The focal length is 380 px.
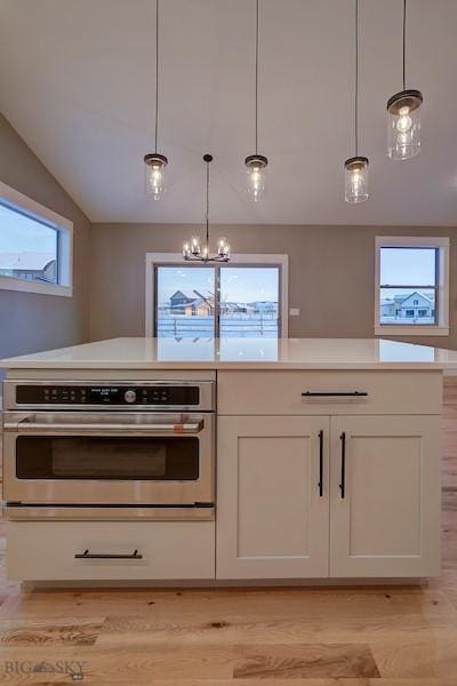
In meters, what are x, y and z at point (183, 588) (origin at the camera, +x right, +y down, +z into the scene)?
(-0.17, 0.92, 1.43)

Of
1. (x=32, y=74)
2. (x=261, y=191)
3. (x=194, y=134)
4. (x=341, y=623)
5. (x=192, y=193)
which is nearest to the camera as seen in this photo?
(x=341, y=623)

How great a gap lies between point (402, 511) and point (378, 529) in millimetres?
106

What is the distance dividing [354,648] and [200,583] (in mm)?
556

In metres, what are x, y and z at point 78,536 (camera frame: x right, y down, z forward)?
(-0.53, 0.68, 1.32)

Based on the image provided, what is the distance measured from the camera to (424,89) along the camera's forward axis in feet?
11.7

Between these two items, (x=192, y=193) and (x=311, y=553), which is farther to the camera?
(x=192, y=193)

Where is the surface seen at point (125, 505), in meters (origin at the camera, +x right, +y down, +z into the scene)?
(-0.36, 0.56, 1.31)

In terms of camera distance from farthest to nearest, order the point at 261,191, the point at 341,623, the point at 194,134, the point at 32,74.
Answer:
1. the point at 194,134
2. the point at 32,74
3. the point at 261,191
4. the point at 341,623

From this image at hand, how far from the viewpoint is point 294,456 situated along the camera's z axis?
133 centimetres

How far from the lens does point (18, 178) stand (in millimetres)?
4152

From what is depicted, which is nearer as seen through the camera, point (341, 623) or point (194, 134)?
point (341, 623)

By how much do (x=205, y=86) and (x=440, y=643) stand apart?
416cm

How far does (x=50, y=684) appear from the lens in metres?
1.06

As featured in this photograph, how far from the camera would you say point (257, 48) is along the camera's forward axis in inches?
124

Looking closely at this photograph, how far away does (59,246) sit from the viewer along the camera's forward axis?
5.18 m

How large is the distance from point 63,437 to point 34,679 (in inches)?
26.3

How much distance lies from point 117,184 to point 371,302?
413 centimetres

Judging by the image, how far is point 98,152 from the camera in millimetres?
4430

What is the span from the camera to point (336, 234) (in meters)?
5.91

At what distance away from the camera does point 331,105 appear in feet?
12.3

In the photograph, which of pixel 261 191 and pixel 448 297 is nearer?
pixel 261 191

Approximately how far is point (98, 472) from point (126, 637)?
52cm
